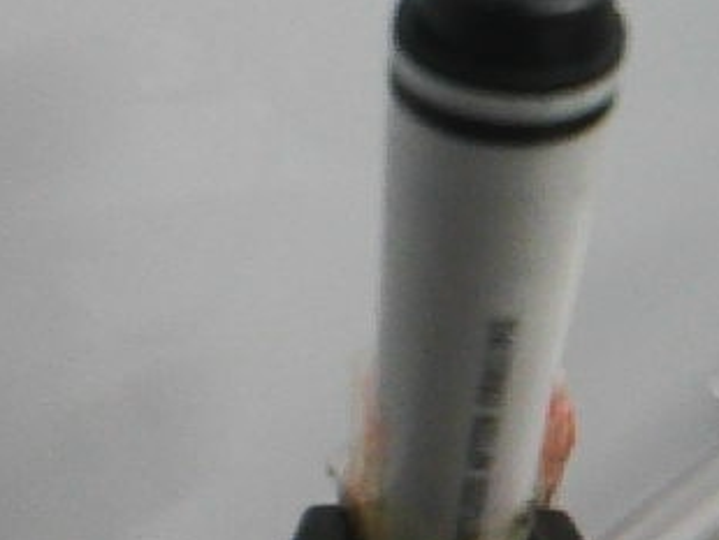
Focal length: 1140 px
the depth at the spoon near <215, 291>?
not in frame
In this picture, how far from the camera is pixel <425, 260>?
approximately 7.6 cm
